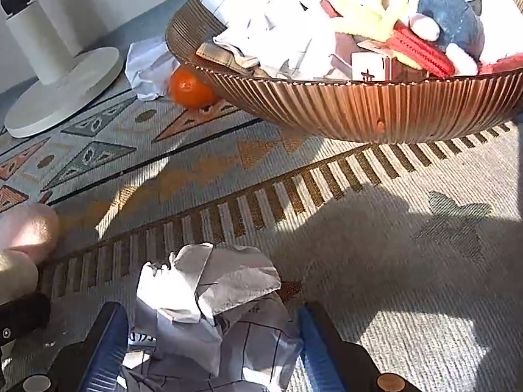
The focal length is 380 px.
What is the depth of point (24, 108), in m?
0.392
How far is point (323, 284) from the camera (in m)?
0.153
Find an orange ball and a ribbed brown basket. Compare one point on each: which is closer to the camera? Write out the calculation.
Orange ball: at (189, 91), depth ≈ 26.2 cm
Ribbed brown basket: at (429, 110), depth ≈ 11.3 cm
Comparison: 11.3 < 26.2
Closer: ribbed brown basket
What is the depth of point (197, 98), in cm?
26.5
